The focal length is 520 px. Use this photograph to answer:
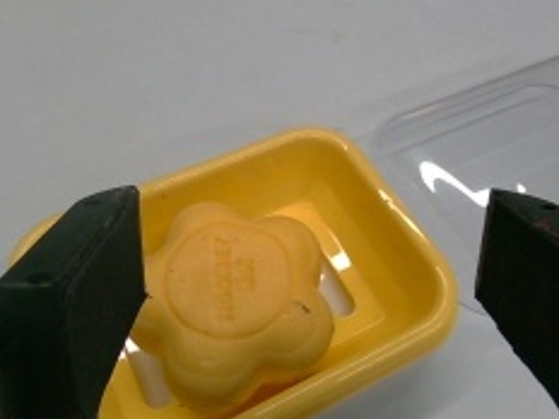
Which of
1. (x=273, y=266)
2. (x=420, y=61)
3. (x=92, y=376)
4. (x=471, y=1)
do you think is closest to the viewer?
(x=92, y=376)

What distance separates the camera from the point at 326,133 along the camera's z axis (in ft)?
0.658

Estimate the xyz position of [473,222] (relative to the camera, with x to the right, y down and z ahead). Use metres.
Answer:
(0.082, 0.005, 0.225)

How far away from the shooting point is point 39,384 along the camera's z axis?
6.7cm

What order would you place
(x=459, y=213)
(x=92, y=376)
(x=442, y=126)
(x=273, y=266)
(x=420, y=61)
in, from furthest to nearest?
1. (x=420, y=61)
2. (x=442, y=126)
3. (x=459, y=213)
4. (x=273, y=266)
5. (x=92, y=376)

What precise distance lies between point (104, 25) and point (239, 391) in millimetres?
224

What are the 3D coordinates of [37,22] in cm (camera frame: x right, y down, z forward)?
(-13.5, -10.5, 28.3)

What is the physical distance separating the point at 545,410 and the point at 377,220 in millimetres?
86

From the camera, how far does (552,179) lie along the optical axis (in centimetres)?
24.1

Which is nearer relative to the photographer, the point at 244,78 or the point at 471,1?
the point at 244,78

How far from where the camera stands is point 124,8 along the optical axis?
294 millimetres

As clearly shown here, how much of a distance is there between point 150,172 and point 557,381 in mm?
186

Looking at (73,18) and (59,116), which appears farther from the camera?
(73,18)

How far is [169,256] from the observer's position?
0.516ft

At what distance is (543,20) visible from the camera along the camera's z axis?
307 millimetres

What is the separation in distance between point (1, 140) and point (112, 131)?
0.166 ft

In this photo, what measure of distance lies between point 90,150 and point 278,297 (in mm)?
131

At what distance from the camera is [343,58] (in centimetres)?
27.9

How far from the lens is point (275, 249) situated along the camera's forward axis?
161 mm

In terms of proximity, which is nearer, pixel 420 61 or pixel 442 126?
pixel 442 126

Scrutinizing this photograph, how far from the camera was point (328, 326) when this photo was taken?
153 millimetres

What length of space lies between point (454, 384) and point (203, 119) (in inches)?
6.16

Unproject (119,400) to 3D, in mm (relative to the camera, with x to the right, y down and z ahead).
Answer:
(-53, 63, 172)
